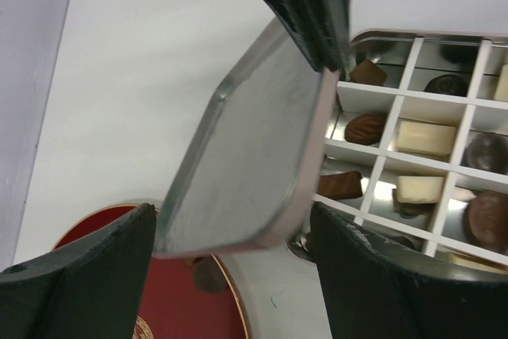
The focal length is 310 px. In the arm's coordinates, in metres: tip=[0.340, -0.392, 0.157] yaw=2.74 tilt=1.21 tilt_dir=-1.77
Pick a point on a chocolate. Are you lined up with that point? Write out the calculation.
Chocolate: pixel (487, 153)
Spot straight below the gripper: (309, 229)
Gap right in the image ≈ 0.130 m
Gap up in the image ≈ 0.041 m
Image right, in the arm's axes = (cos(yaw), sin(yaw)) = (cos(2.74), sin(2.74)) = (-0.920, 0.391)
Image up, in the arm's axes = (-sin(yaw), cos(yaw)) = (-0.391, -0.920)
Move = gap right × image right + gap up × image up = 0.130 × (-0.920, 0.391) + 0.041 × (-0.391, -0.920) = (-0.136, 0.013) m
New position = tip + move = (0.340, -0.392) + (-0.136, 0.013) = (0.204, -0.379) m
Distance to move = √((-0.136)² + 0.013²) = 0.137 m
Lined up (within 0.02 m)? 0.137 ≥ 0.02, so no
